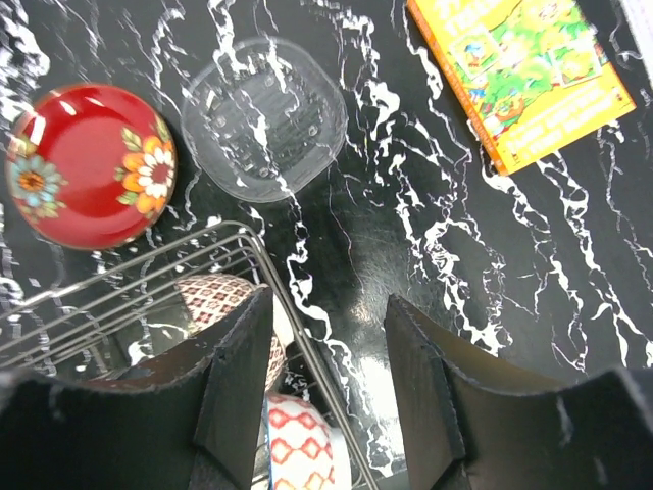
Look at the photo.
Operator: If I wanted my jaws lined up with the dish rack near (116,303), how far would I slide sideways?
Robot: Roughly 20.6 centimeters left.
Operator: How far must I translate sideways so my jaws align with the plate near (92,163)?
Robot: Around 22.8 centimeters left.
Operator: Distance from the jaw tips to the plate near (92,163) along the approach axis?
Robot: About 23.0 centimeters along the axis.
